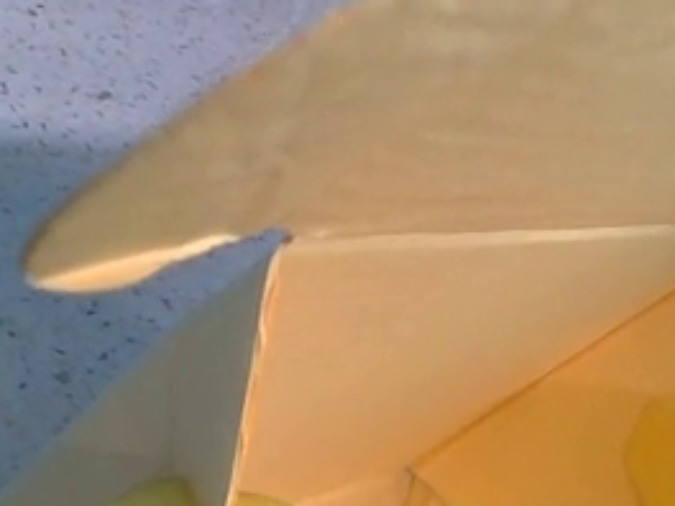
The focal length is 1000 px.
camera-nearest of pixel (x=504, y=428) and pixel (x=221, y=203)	pixel (x=221, y=203)
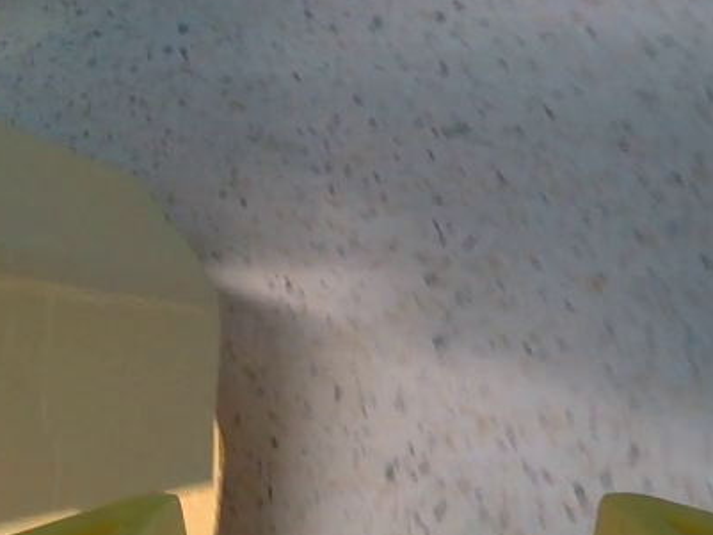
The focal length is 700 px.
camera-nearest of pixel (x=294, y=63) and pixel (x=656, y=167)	pixel (x=656, y=167)
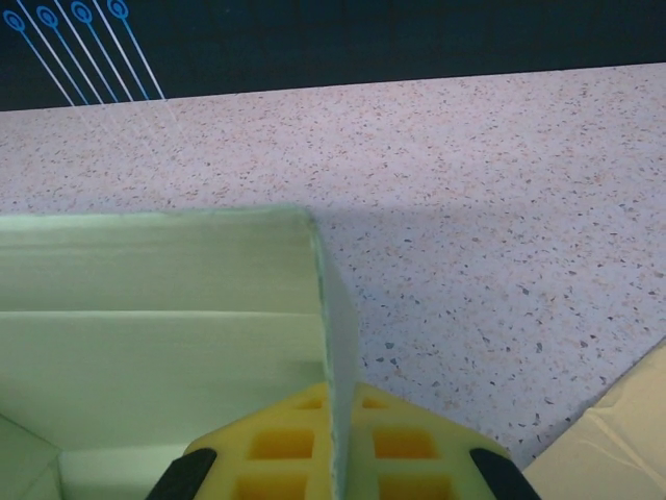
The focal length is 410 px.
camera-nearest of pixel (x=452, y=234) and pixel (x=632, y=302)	pixel (x=632, y=302)
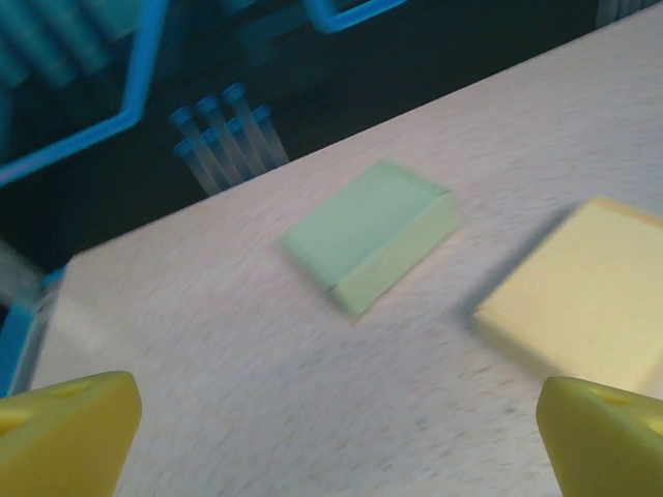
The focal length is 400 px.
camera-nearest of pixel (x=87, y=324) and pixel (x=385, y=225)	pixel (x=385, y=225)
